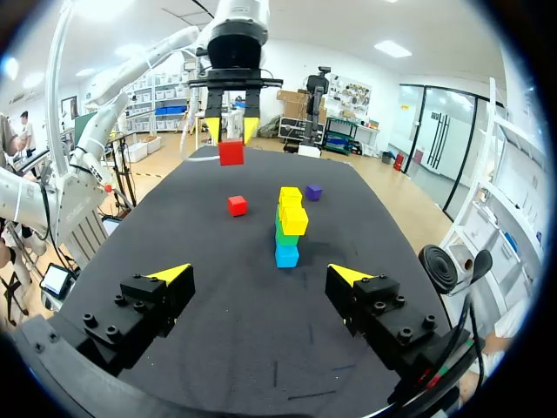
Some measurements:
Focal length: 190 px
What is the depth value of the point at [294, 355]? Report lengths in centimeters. 16.2
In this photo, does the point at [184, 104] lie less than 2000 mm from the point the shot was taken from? No
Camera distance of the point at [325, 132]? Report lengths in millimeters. 3799
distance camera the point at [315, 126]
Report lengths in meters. 2.470
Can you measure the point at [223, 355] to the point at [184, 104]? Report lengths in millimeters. 4925
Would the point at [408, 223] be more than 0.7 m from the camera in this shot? Yes
